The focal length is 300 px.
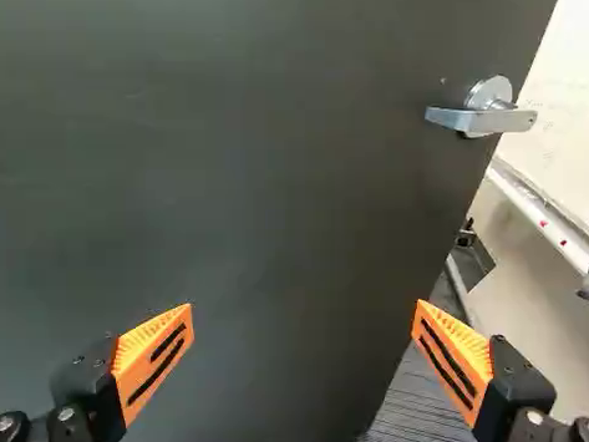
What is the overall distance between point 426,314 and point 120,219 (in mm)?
301

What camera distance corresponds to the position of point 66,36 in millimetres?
231

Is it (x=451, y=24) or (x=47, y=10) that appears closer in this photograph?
(x=47, y=10)

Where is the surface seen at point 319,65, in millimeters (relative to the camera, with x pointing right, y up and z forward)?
(25, 157, 313)

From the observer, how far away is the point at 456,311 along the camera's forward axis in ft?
4.850

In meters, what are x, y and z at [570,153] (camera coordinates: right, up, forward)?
(0.854, 0.207, 0.915)

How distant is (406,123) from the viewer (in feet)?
1.268

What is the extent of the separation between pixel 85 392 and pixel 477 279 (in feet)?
6.594

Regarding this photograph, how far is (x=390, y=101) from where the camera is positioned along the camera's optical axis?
0.362m

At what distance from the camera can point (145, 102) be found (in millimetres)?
272

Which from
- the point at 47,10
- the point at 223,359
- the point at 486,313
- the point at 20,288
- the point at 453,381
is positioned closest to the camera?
the point at 453,381

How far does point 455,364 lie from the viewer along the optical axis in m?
0.132

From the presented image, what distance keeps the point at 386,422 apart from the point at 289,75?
1.120 metres

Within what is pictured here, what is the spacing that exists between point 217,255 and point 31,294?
19.8cm

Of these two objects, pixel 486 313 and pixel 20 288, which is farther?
pixel 486 313

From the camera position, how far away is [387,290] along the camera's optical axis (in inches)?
21.94

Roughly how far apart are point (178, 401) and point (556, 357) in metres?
1.132

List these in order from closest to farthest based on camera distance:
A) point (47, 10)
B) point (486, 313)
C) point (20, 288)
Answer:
point (47, 10), point (20, 288), point (486, 313)

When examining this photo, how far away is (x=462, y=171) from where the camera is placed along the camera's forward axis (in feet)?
1.550

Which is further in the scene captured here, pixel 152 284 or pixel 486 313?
pixel 486 313

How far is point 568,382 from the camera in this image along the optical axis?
2.737ft

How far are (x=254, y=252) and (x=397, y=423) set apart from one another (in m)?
0.965

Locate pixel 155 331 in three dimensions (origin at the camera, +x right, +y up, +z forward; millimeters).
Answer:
(-70, -56, 145)
